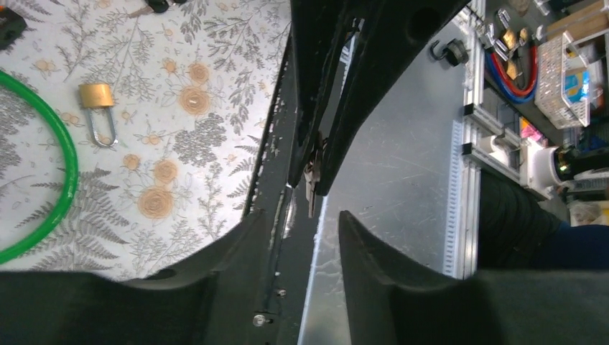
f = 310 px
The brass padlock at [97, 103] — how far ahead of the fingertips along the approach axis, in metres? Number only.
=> 0.206
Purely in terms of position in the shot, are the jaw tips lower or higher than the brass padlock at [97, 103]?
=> lower
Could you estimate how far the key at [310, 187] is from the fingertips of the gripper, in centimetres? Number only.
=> 2.1
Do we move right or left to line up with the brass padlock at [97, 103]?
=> left
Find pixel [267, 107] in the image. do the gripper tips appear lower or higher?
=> lower
